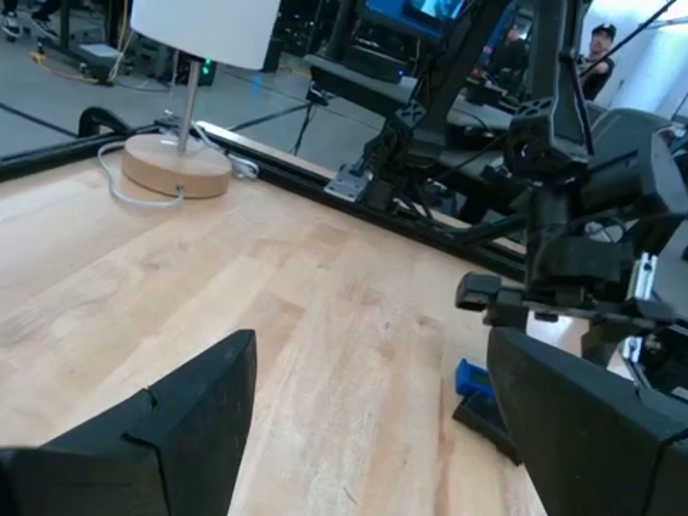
Camera distance of the spot at 671,182? Answer: 40.1cm.
how far apart the spot at 400,304 and the spot at 662,389 Answer: About 46.3cm apart.
Now determine: the spot at 662,389 or the spot at 209,308, which is farther from the camera? Answer: The spot at 662,389 is farther.
What depth would a depth sensor at the camera report for the spot at 400,304? Answer: It's about 51.9cm away.
From where this photo was taken, how far away is the spot at 500,492? Answer: Approximately 33.2cm.
I'm trying to figure out if the spot at 579,35 or the spot at 70,317 is closer to the camera. Which? Answer: The closer one is the spot at 70,317.
What's the straight distance from the spot at 500,492 over to the spot at 209,308? Answer: 27.1cm or so.
